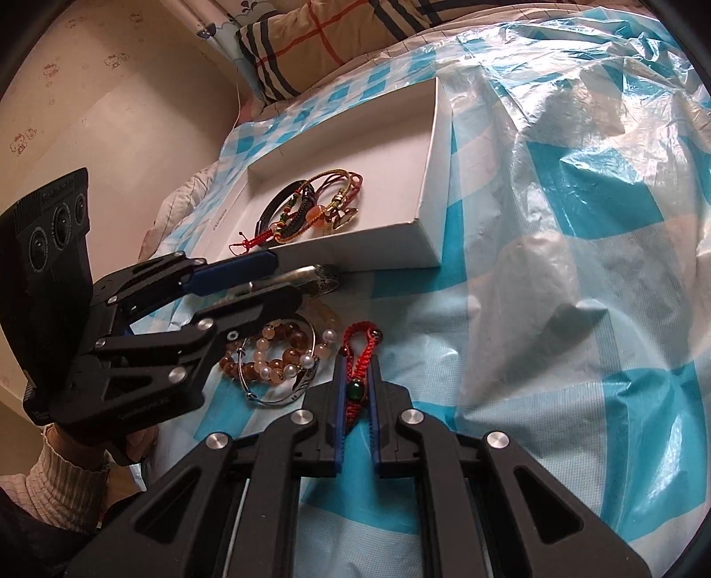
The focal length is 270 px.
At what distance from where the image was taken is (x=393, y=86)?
35.6 centimetres

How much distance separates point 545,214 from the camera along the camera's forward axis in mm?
86

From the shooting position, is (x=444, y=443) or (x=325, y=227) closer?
(x=444, y=443)

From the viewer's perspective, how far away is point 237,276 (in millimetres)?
145

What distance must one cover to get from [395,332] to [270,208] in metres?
0.198

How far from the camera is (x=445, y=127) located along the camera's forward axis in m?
0.158

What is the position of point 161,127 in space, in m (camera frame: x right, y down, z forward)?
(-0.750, -0.658, 0.692)

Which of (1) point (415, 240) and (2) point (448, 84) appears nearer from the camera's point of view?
(1) point (415, 240)

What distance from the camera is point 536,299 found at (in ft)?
0.257

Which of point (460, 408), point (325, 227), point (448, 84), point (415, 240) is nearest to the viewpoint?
point (460, 408)

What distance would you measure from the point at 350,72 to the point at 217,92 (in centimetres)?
74.1

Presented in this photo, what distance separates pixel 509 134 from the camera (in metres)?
0.106

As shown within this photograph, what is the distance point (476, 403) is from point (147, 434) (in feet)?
0.763

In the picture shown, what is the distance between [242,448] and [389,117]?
0.259m

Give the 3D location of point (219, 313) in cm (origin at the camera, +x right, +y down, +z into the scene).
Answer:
(-6.2, 0.7, 11.2)

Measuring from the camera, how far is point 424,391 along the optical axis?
4.03 inches

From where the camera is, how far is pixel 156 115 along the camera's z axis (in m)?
0.658

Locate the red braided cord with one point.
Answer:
(357, 378)
